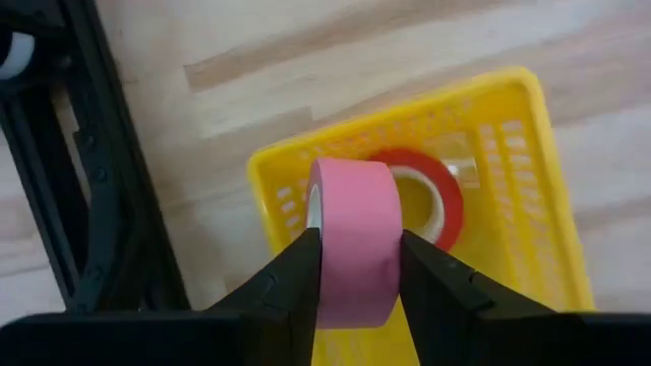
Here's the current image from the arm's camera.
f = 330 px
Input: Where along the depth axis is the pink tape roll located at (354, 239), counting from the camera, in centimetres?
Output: 9.7cm.
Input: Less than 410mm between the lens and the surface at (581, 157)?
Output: Yes.
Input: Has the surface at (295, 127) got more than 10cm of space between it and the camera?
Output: Yes.
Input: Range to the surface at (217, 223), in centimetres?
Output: 21.5cm.
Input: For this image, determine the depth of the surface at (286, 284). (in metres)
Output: 0.069m.
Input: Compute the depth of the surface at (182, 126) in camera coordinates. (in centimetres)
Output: 20.9cm.
